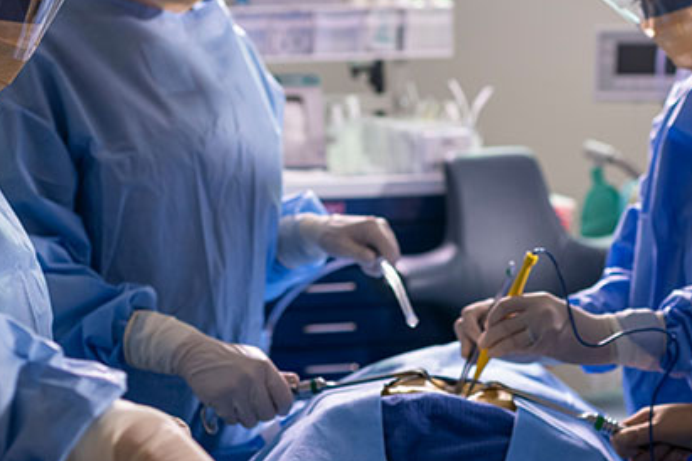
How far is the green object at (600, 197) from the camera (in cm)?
343.6
